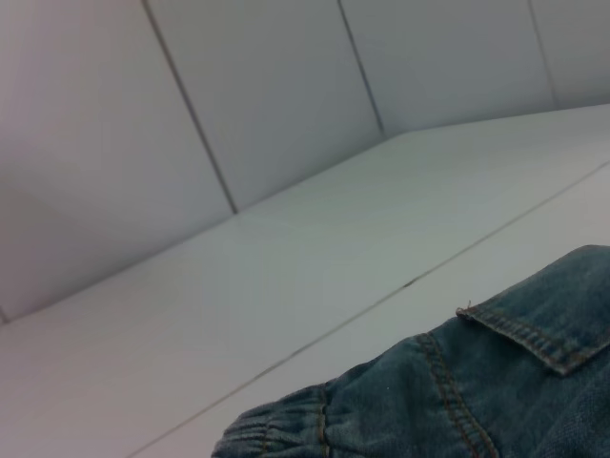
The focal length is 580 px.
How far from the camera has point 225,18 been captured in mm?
1007

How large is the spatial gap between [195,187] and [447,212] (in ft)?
1.699

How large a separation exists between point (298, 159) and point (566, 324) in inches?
32.01

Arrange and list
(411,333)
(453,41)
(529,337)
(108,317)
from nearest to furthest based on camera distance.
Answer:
(529,337)
(411,333)
(108,317)
(453,41)

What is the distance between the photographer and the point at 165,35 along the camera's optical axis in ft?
3.144

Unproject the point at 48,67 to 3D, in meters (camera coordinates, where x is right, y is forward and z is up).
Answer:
(-0.375, 0.877, 0.246)

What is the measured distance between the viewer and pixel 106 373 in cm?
53.2

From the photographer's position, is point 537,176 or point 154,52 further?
point 154,52

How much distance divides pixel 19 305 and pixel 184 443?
0.614 m

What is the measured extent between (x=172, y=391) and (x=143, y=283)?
37.8 cm

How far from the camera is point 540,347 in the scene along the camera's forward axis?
11.82 inches

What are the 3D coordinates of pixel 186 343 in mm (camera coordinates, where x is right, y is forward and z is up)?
(-103, 530, -101)

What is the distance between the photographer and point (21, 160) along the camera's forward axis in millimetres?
866

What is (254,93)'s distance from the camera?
1038 mm

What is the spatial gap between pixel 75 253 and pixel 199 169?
24.2 cm

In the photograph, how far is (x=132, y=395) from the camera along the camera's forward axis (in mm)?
466

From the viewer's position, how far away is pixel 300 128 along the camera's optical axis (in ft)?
3.568

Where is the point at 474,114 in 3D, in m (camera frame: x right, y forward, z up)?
(0.300, 1.003, 0.201)

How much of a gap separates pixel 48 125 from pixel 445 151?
1.960ft

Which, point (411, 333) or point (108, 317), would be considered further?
point (108, 317)

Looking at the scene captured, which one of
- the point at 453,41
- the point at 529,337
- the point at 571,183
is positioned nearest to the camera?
the point at 529,337

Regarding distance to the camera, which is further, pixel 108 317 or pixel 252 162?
pixel 252 162

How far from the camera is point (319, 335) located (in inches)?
17.32
